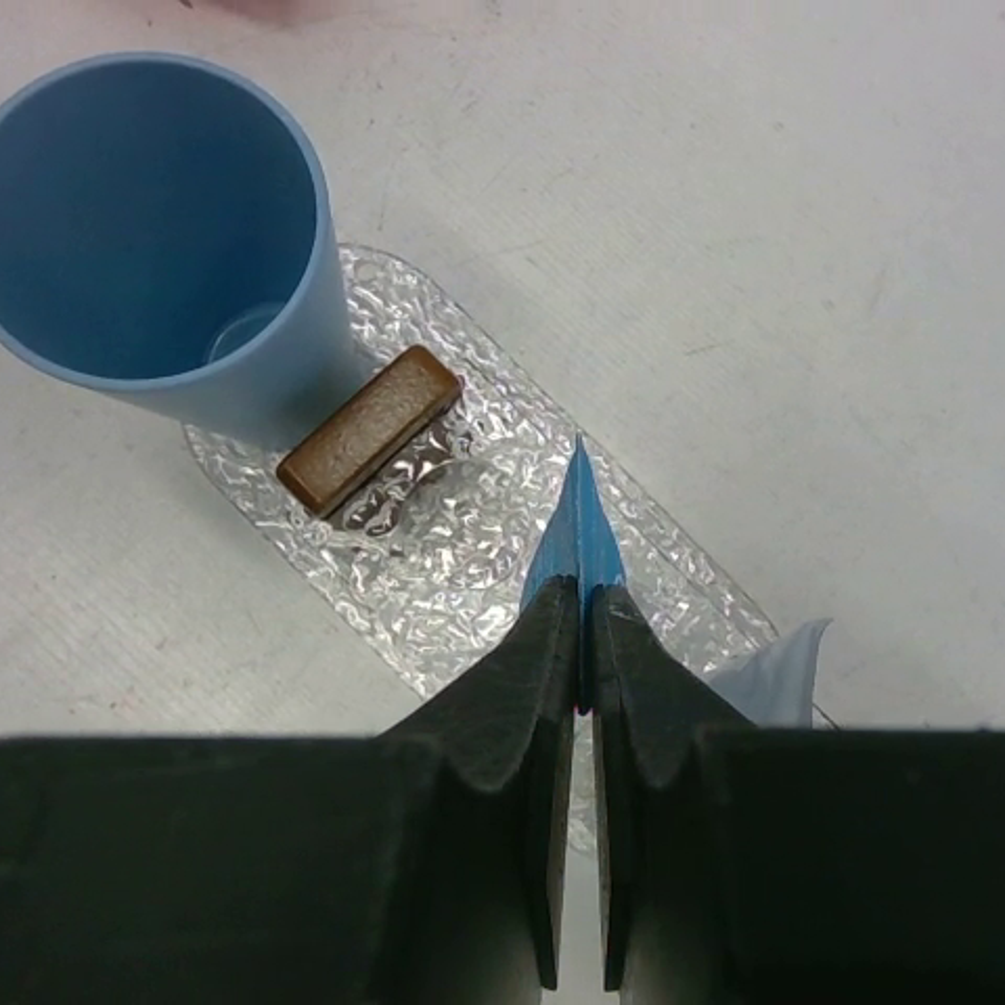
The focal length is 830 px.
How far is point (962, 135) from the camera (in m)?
0.376
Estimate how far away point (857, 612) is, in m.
0.335
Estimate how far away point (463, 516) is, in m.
0.317
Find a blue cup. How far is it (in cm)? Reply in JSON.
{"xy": [139, 225], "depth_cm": 24.7}
